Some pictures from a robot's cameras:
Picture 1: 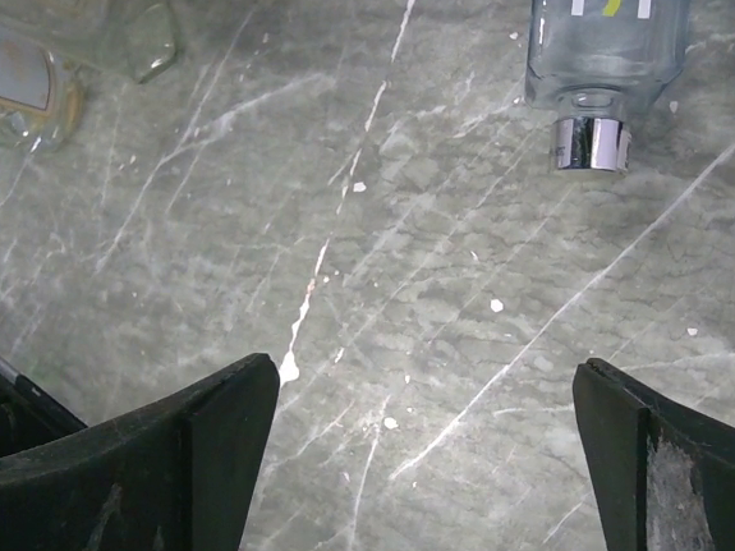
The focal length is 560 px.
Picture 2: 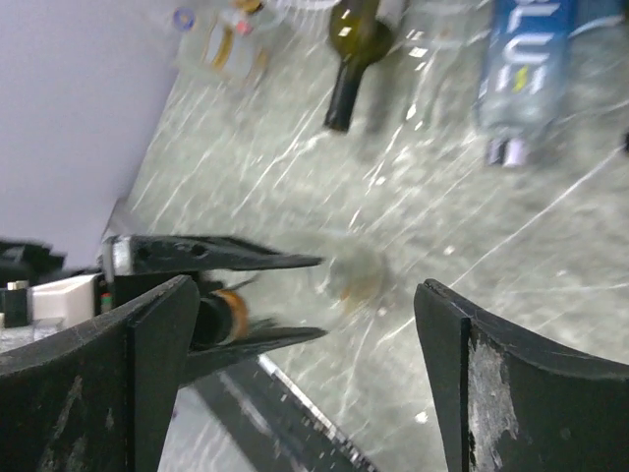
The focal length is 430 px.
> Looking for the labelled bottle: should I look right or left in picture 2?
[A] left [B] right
[B] right
